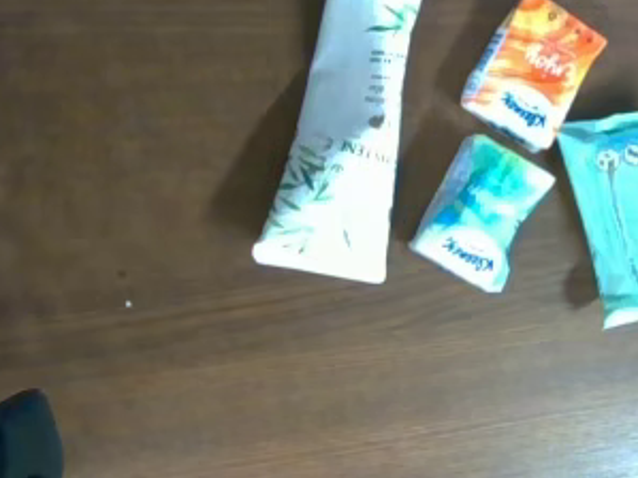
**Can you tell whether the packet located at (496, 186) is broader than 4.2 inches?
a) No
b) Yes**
a) No

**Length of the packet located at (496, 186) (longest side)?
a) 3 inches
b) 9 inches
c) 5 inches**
a) 3 inches

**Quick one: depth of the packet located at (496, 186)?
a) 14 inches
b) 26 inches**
a) 14 inches

